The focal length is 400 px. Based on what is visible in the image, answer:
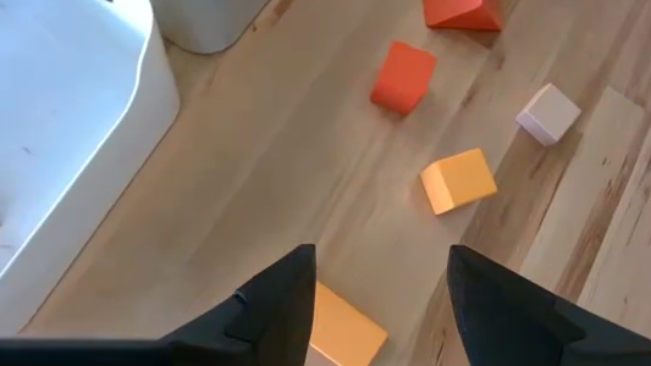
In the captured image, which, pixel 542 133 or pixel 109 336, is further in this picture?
pixel 542 133

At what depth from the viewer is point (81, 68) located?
0.827 ft

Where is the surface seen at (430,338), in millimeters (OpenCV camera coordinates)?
(64, 95, 234)

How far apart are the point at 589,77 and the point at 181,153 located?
29.6cm

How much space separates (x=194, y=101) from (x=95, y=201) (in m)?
0.08

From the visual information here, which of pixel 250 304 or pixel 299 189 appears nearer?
pixel 250 304

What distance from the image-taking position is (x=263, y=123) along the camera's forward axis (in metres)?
0.26

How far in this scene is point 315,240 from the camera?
242mm

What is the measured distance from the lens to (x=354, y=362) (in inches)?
8.42

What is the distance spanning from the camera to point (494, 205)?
0.26m

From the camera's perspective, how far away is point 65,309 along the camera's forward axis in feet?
0.73

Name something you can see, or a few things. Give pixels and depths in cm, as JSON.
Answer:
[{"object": "orange block", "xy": [343, 331], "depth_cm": 21.7}]

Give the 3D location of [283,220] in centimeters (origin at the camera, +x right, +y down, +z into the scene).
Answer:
(-2.5, 2.3, 24.4)

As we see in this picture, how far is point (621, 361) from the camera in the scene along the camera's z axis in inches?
1.77

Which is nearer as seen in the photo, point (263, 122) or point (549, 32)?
point (263, 122)

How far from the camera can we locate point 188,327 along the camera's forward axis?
63 millimetres

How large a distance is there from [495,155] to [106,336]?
26.2 cm

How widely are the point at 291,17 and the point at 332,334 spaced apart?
20.7cm
